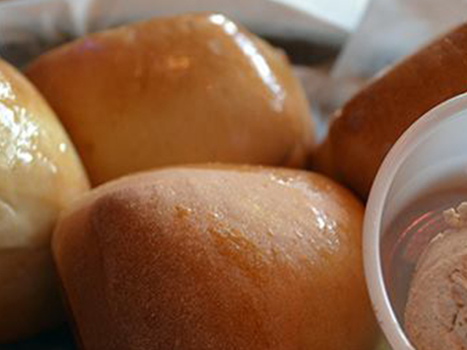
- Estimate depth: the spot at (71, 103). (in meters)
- About 0.298 m.
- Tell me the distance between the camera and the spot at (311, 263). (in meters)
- Roughly 0.250 m.
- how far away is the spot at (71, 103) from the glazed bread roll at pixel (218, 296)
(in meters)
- approx 0.081 m
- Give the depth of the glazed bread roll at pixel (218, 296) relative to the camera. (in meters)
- I'd estimate 0.242 m.
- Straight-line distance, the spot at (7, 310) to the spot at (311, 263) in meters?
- Close to 0.074 m.
